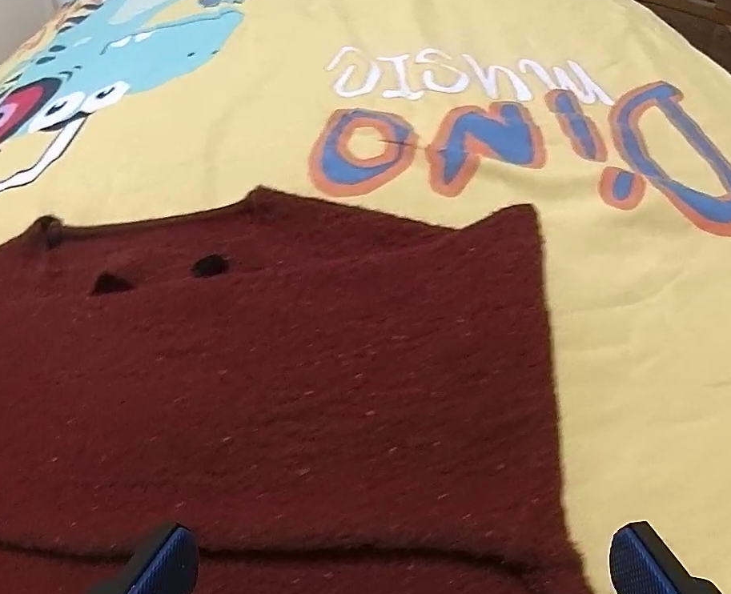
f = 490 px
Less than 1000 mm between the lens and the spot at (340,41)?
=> Yes.
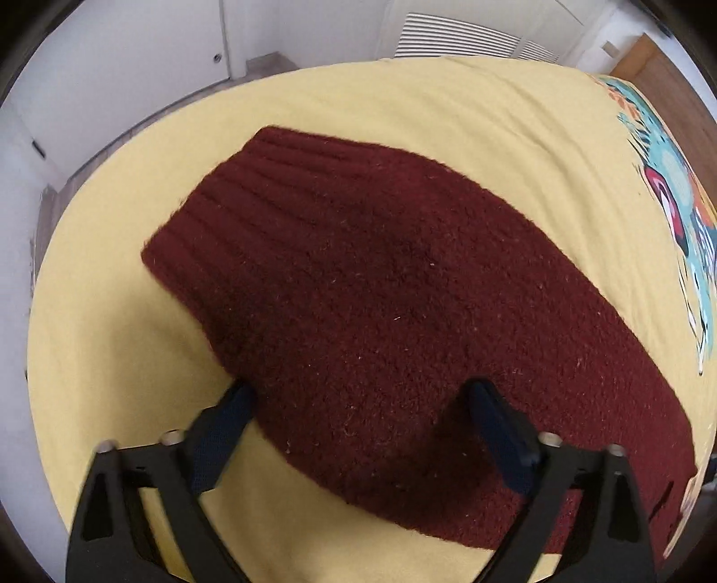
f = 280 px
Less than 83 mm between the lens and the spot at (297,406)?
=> No.
